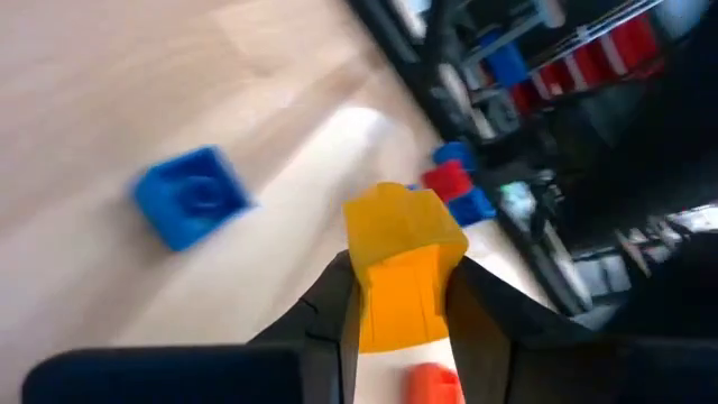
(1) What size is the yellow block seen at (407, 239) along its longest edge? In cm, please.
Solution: 5.0cm
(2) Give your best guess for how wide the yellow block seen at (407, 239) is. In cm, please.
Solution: 2.8cm
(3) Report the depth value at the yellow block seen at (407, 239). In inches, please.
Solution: 3.9in
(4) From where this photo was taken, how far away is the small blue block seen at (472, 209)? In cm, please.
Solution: 34.6cm
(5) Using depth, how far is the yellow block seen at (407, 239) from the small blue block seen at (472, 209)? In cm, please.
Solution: 26.4cm
